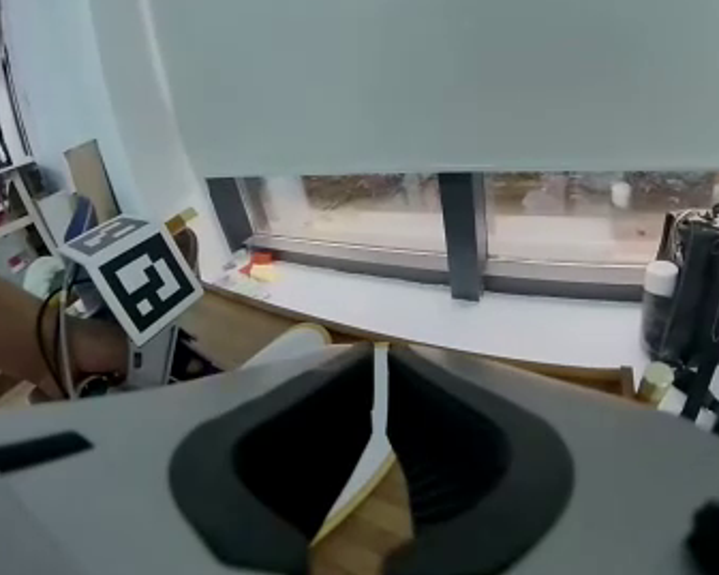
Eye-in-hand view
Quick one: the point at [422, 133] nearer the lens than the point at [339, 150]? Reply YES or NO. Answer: YES
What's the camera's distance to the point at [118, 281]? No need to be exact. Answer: approximately 192 millimeters
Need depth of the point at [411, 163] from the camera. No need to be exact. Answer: approximately 614 millimeters
